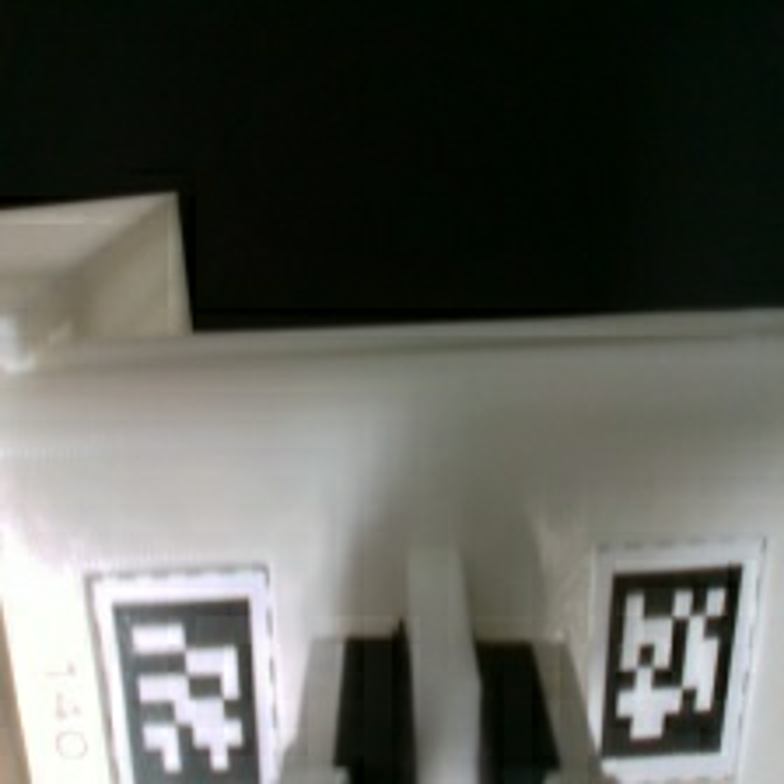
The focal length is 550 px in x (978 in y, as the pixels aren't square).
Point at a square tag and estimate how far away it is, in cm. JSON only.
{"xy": [190, 666], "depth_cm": 8.3}
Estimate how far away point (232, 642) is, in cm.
8.3
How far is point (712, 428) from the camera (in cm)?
7.9
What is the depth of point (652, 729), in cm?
8.8
